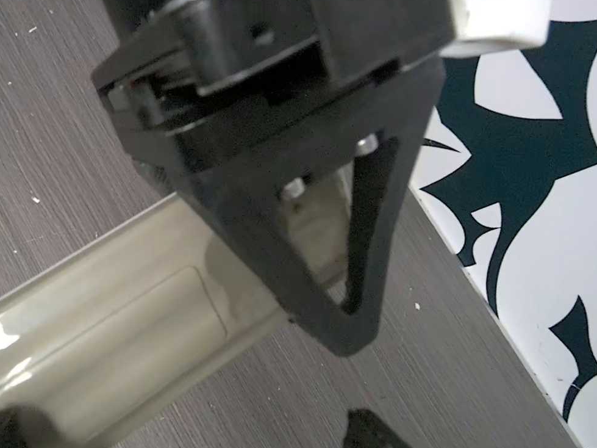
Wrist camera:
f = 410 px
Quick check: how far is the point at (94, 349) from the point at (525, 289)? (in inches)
25.2
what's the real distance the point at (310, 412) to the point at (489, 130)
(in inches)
15.1
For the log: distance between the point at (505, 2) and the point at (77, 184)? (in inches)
13.4
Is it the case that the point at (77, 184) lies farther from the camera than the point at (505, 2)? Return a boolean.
true
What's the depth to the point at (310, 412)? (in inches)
16.9
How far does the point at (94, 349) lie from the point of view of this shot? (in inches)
3.7
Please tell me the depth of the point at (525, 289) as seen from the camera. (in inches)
25.2
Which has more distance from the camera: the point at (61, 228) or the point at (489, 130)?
point at (489, 130)
